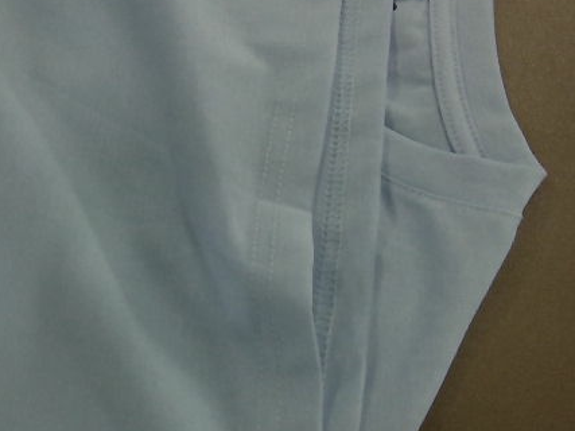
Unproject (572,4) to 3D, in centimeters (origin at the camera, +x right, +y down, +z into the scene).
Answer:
(11.0, -8.2, 25.1)

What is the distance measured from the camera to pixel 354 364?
0.670 ft

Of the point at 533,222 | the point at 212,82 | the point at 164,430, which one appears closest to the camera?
the point at 164,430

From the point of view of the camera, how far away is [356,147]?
0.23 meters

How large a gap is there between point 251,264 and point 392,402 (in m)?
0.06

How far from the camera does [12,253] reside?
0.724 feet

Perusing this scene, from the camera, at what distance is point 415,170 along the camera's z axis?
0.23 m

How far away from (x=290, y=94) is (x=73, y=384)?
131 mm

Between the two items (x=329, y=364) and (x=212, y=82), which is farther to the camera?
(x=212, y=82)

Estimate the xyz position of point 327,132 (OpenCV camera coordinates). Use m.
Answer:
(0.015, -0.031, 0.233)

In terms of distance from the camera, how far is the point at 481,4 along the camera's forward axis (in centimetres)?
25.3

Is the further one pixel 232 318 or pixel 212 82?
pixel 212 82

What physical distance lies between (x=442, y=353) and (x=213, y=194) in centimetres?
9.5

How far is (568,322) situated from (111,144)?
17.1cm

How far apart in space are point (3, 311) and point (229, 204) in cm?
8.9

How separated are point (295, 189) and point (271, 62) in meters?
0.05

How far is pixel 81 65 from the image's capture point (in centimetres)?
24.8

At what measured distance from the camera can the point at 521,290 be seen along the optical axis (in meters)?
0.21

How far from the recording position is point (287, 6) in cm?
25.4

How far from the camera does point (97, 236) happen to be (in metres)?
0.22

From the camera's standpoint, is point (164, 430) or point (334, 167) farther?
point (334, 167)

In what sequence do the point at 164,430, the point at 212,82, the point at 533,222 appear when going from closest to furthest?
the point at 164,430
the point at 533,222
the point at 212,82

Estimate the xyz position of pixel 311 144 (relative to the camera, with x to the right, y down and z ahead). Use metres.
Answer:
(0.009, -0.026, 0.231)
